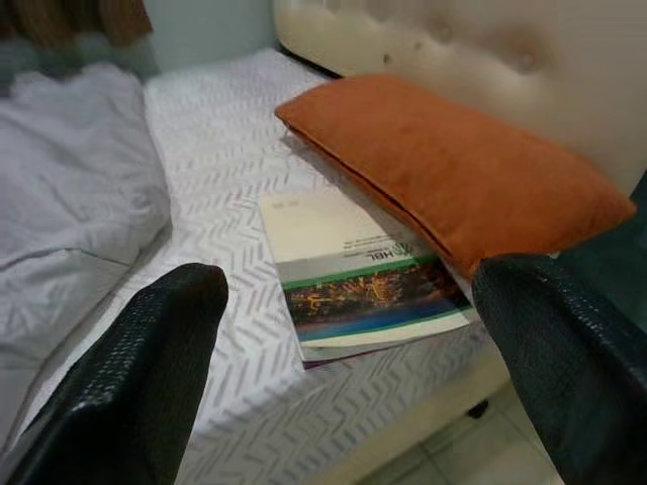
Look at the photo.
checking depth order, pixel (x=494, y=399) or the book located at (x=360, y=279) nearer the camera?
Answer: book located at (x=360, y=279)
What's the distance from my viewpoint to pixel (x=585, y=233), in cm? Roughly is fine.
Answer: 45
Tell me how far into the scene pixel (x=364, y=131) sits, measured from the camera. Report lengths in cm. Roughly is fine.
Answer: 56
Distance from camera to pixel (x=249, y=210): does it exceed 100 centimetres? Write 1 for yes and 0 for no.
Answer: 0
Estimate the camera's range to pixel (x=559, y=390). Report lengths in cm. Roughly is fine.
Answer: 7
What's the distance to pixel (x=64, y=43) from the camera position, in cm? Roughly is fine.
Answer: 86
